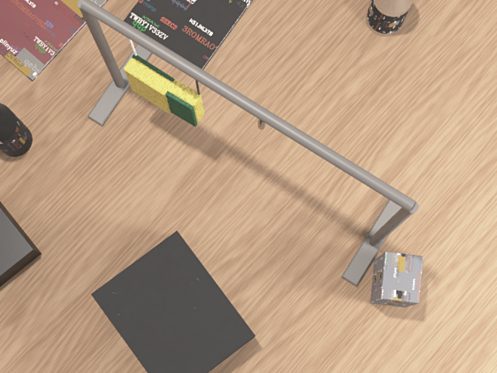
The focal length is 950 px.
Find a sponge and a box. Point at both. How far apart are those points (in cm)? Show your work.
Sponge: pixel (148, 81), depth ≈ 138.4 cm
Box: pixel (172, 311), depth ≈ 151.1 cm
Difference in the image plane ≈ 35.1 cm
Depth difference = 151.1 - 138.4 = 12.7 cm
Distance = √(difference in the image plane² + depth difference²) = √(35.1² + 12.7²) = 37.3 cm
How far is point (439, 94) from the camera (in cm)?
167.8
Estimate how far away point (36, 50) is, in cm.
167.8
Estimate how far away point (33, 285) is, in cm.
161.6
